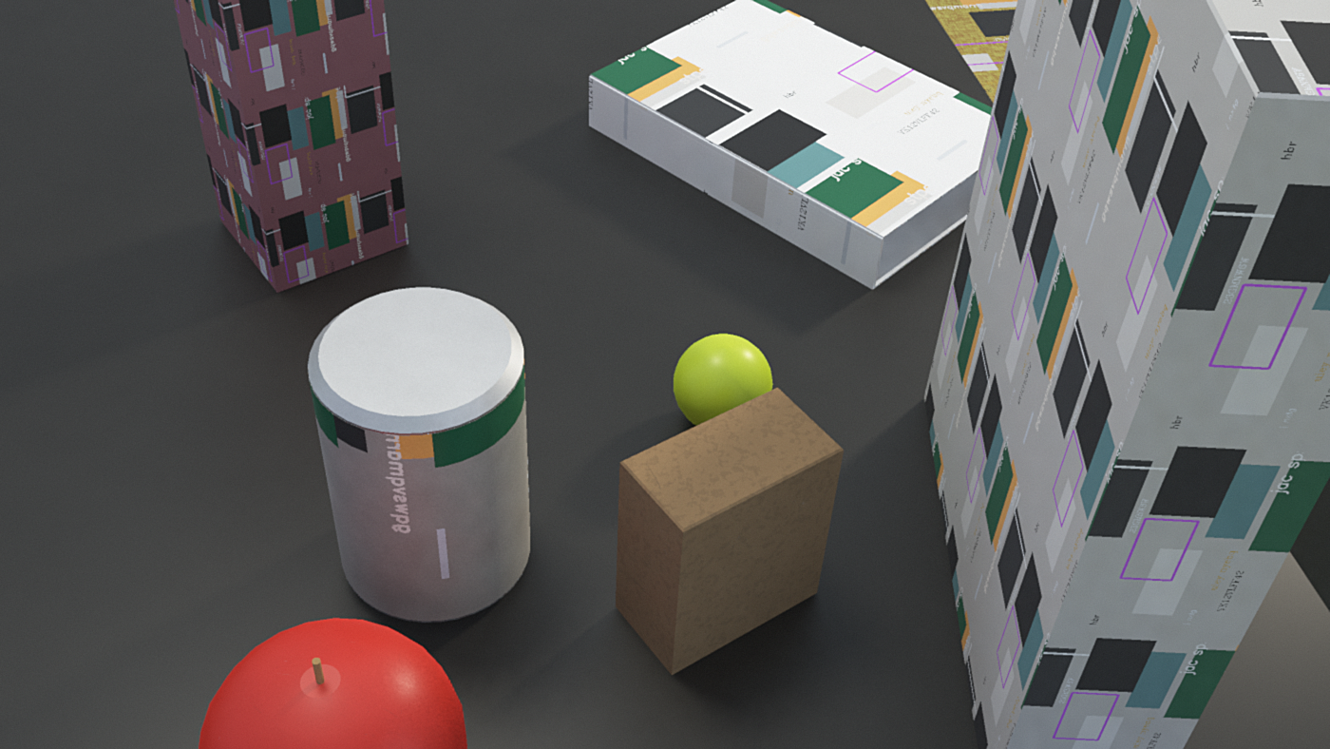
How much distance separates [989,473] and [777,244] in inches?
9.40

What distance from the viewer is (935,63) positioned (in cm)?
85.4

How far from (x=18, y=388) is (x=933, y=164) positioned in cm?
44.7

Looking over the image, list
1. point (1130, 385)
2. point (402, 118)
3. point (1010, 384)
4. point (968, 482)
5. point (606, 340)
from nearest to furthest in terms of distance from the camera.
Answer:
point (1130, 385)
point (1010, 384)
point (968, 482)
point (606, 340)
point (402, 118)

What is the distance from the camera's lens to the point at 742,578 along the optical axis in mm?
511

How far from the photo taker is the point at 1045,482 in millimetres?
437

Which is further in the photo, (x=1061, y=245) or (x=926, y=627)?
(x=926, y=627)

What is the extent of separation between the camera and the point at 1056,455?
0.426m

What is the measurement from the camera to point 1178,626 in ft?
1.376

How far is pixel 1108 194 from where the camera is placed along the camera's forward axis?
1.280 ft

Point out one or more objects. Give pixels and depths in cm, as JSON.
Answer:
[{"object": "ball", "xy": [719, 376], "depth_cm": 58.8}, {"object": "can", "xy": [425, 451], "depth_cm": 46.8}]

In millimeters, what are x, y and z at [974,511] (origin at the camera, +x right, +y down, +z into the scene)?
(116, 52, 530)

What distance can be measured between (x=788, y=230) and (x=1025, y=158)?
0.795ft

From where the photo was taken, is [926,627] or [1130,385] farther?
[926,627]

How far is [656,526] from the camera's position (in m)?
0.483

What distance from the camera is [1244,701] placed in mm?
526

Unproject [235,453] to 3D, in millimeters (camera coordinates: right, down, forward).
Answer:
(-182, 34, 595)

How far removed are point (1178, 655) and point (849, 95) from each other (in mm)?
413
